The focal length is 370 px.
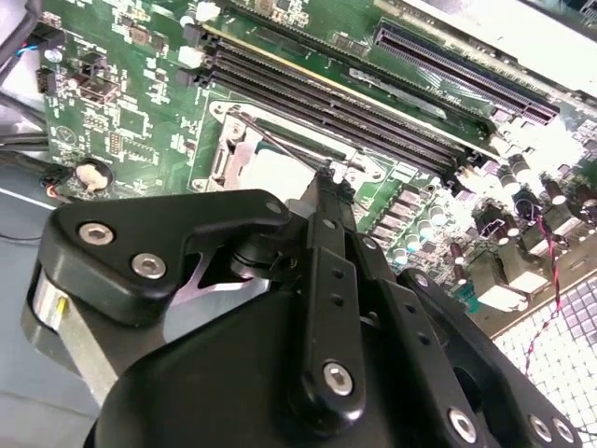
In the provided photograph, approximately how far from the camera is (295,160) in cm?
20.3

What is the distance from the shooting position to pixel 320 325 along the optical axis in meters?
0.072

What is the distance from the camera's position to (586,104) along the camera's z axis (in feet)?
0.334

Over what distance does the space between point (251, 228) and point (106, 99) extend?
0.139 m

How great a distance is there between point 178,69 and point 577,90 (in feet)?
0.493

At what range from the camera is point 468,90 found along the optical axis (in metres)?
0.171

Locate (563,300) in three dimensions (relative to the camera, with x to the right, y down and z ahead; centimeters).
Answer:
(14.6, 4.3, 20.1)

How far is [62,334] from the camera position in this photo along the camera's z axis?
7.4 cm

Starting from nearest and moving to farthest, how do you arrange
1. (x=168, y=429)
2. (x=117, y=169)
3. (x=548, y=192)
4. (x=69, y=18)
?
(x=168, y=429), (x=69, y=18), (x=548, y=192), (x=117, y=169)

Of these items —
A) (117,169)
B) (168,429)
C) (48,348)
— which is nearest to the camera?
(168,429)

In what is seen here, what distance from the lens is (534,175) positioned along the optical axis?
0.647 feet

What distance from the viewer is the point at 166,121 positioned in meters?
0.207

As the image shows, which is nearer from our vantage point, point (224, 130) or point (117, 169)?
point (224, 130)

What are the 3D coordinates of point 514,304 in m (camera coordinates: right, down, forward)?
(0.132, 0.050, 0.223)

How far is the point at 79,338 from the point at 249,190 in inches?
2.39

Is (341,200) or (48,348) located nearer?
(48,348)

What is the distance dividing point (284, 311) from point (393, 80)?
0.129 m

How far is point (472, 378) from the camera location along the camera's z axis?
0.307 feet

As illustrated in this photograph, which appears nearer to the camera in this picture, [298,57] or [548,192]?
[298,57]

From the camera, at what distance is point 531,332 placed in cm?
21.4

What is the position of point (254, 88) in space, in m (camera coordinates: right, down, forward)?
(-0.021, -0.065, 0.181)

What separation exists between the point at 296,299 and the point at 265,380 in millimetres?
25

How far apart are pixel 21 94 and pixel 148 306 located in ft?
0.763
